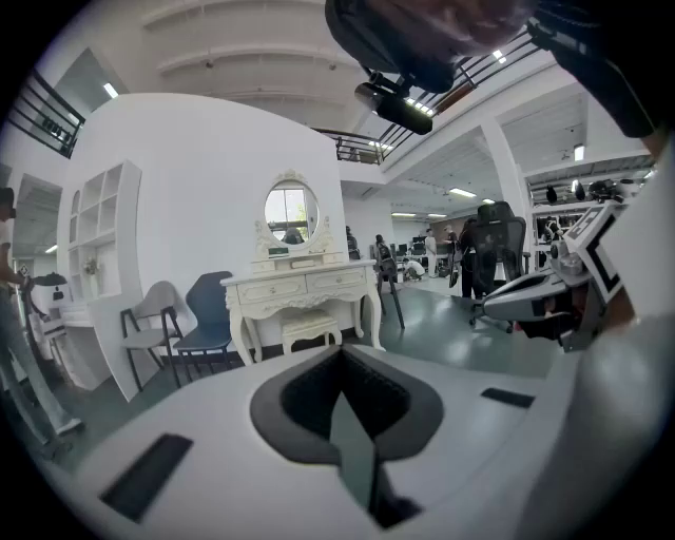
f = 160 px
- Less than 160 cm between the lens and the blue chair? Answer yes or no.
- Yes
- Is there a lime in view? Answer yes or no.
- No
